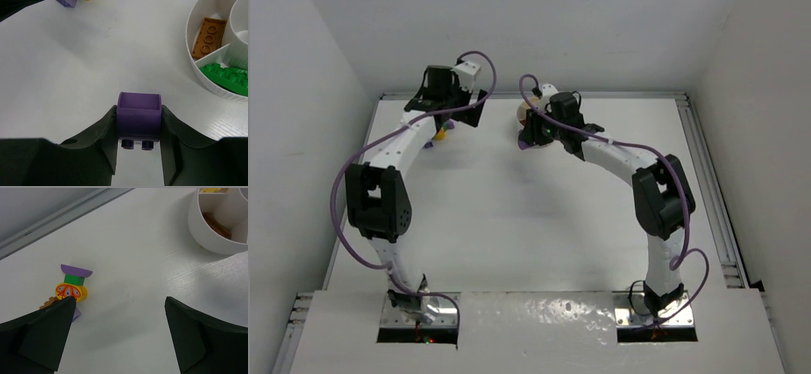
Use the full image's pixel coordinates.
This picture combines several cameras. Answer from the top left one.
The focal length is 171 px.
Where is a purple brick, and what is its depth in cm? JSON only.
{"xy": [139, 112], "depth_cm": 12.2}
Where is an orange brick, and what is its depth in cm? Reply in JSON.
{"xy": [210, 37], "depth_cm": 24.3}
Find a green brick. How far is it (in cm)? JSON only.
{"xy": [234, 79], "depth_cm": 18.9}
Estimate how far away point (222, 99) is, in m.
0.26
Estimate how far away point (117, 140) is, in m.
0.13
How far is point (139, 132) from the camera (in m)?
0.12
